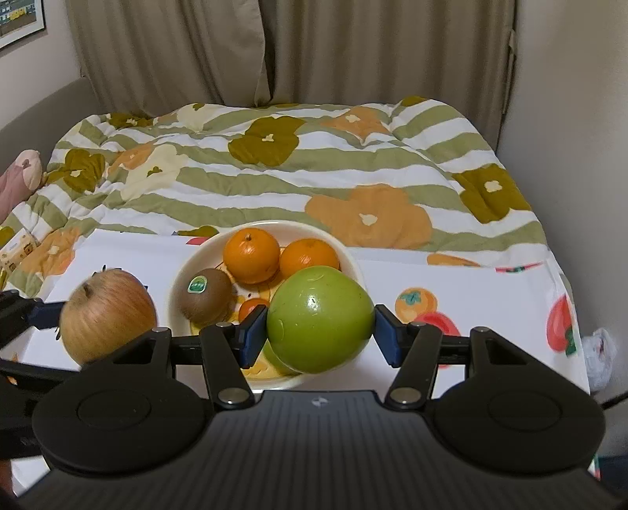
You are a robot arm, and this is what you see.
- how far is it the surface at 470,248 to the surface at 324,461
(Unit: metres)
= 0.605
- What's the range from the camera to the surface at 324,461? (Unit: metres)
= 0.039
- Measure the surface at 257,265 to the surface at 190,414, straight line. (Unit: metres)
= 0.242
